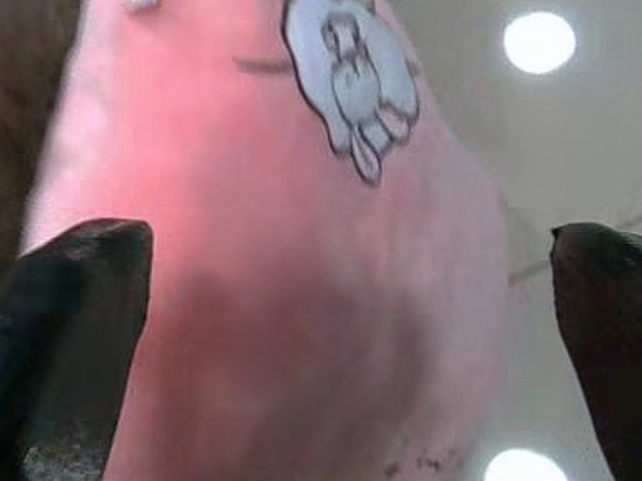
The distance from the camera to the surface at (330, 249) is 9 inches.
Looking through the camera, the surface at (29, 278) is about 3 inches away.
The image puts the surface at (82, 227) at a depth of 4 inches.
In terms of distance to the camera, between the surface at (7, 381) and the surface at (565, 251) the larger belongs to the surface at (565, 251).
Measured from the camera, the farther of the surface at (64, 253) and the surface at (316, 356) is the surface at (316, 356).
